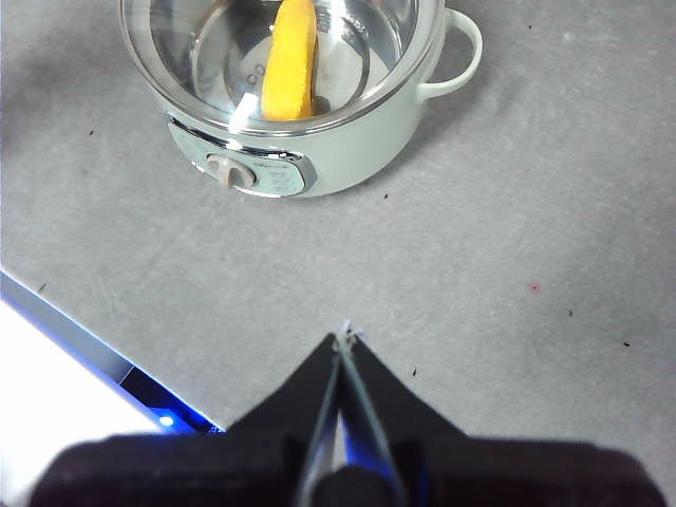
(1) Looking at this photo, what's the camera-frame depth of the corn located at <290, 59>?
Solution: 15.2 inches from the camera.
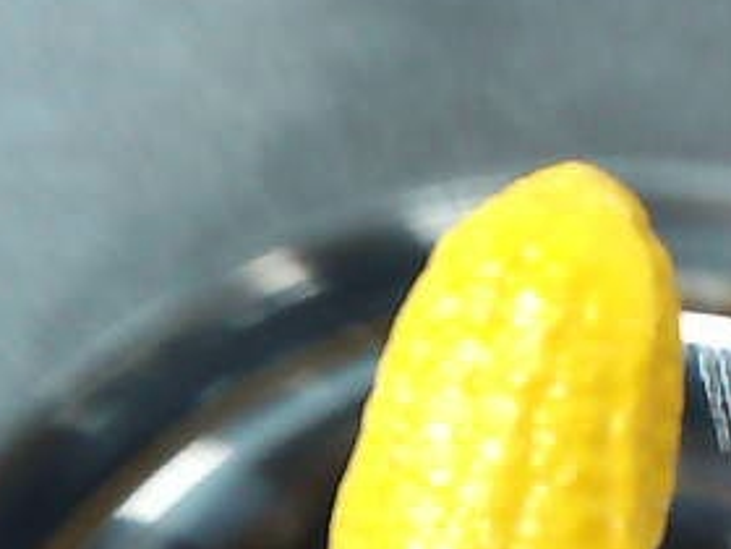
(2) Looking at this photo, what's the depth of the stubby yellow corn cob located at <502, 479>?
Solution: 4.4 inches from the camera.
